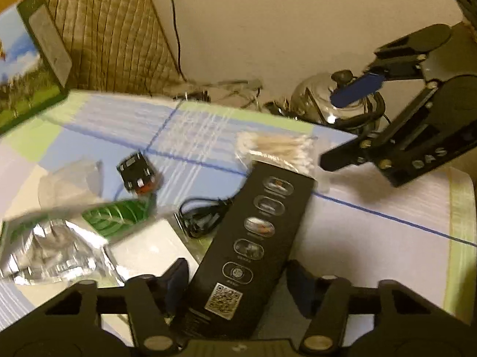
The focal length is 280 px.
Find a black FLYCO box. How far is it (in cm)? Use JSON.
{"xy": [230, 287], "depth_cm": 13.7}
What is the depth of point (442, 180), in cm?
24.6
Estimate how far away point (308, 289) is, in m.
0.11
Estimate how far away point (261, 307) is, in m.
0.13
